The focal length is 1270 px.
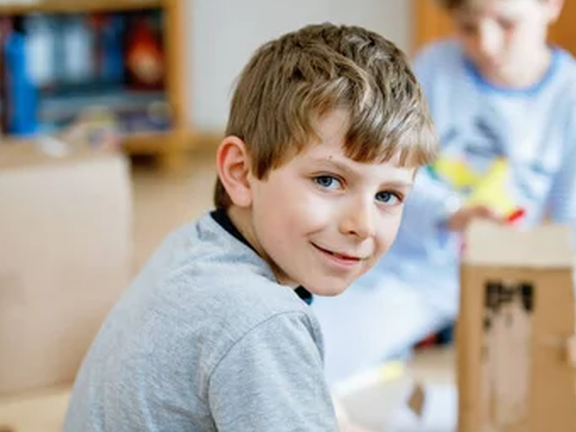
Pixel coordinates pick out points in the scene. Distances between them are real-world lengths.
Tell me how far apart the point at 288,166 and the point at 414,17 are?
7.34ft

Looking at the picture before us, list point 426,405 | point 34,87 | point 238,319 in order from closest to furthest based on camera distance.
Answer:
point 238,319 → point 426,405 → point 34,87

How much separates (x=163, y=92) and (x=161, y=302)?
2.39 meters

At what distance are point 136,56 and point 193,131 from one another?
1.06 feet

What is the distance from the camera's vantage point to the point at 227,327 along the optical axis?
100cm

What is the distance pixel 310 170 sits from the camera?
1063mm

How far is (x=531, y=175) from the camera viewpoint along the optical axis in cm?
205

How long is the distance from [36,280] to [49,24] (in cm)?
146

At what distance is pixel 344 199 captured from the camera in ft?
3.54

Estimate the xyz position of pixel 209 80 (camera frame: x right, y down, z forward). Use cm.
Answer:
(-22, -38, 359)

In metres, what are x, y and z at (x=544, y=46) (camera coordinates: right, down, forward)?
(0.42, -0.28, 2.08)

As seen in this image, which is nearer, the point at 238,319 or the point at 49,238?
the point at 238,319

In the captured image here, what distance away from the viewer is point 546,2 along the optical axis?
198 centimetres

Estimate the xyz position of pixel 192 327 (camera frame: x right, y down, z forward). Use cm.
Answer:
(-8, 9, 102)

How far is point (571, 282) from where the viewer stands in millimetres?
1566

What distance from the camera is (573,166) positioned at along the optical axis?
80.2 inches

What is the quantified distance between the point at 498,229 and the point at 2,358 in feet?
2.62

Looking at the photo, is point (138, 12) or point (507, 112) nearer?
point (507, 112)

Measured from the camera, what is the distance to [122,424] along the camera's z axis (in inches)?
41.2

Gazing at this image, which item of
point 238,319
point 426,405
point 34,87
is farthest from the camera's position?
point 34,87

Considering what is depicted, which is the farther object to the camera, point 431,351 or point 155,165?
point 155,165

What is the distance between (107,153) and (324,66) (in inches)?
40.9

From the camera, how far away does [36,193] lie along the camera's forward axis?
196 cm
